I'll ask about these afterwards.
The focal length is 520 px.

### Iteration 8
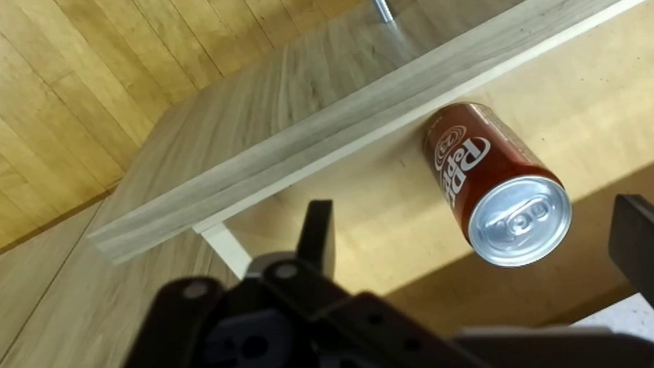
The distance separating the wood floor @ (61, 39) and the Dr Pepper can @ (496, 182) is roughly 37.8 inches.

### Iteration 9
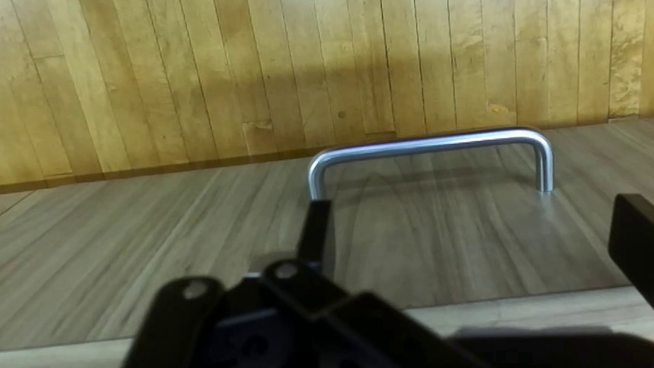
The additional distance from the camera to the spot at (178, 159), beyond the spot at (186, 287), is 36.3 inches.
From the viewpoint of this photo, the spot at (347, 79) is 37.1 inches away.
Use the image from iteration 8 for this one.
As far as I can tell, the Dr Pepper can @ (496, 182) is 10.0 inches from the camera.
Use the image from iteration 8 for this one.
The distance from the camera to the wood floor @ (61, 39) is 38.8 inches.

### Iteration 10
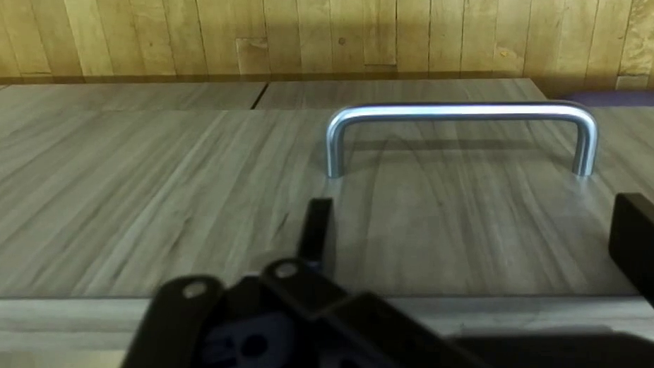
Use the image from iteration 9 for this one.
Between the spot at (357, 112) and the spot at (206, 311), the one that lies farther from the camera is the spot at (357, 112).
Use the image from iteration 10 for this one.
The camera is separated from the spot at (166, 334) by 3.9 inches.
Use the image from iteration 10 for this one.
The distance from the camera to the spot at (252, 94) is 31.4 inches.
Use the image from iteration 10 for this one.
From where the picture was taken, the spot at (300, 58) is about 36.8 inches away.
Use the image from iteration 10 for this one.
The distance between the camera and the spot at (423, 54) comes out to 35.8 inches.
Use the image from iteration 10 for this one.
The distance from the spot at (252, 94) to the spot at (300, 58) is 7.0 inches.
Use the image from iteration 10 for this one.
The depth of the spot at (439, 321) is 6.3 inches.
